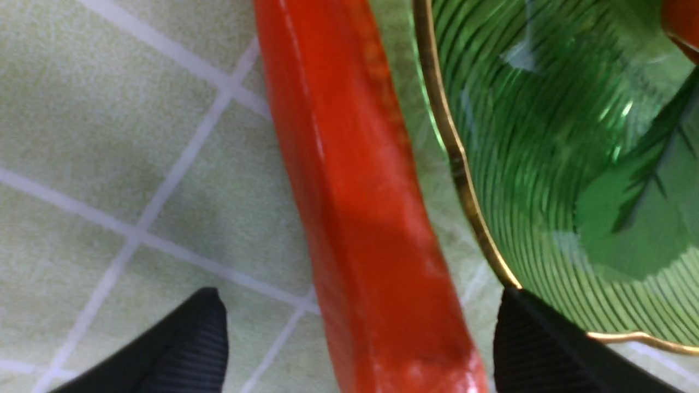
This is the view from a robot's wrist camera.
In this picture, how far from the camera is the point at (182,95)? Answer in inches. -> 4.2 inches
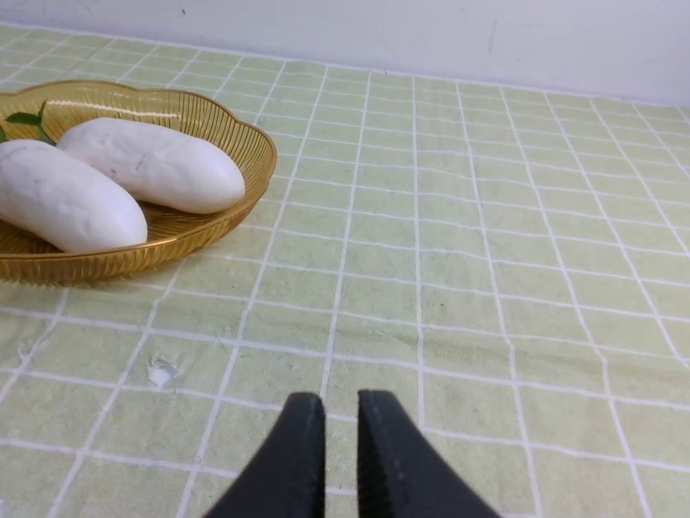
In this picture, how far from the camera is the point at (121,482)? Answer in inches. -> 10.4 inches
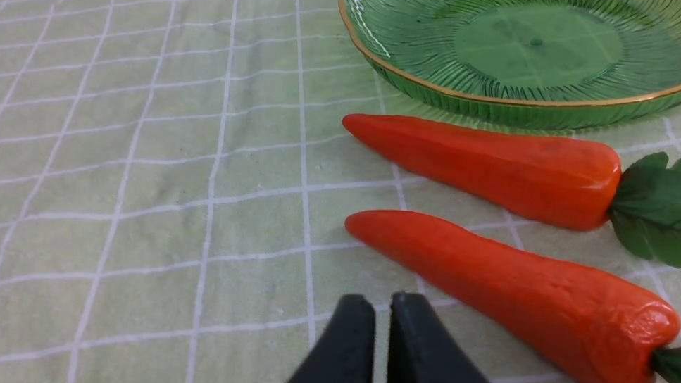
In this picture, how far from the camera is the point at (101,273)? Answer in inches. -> 11.7 inches
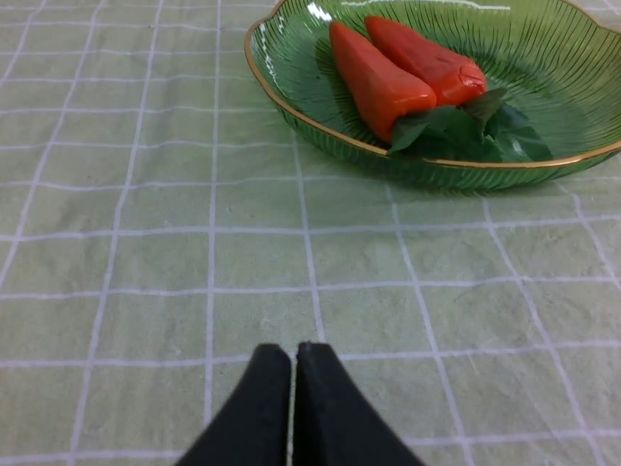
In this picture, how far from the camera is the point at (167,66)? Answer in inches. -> 17.5 inches
